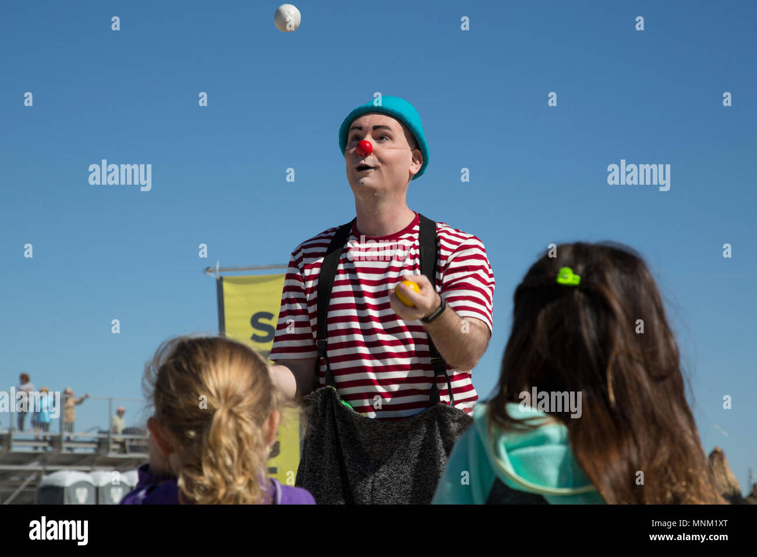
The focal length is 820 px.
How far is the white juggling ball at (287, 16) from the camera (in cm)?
526.6
